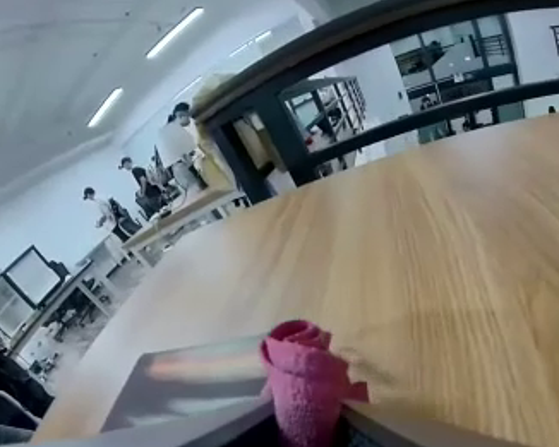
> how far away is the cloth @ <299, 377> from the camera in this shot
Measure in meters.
0.081m
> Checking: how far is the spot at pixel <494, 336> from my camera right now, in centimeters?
10.6cm
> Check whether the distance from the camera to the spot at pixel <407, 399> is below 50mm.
no
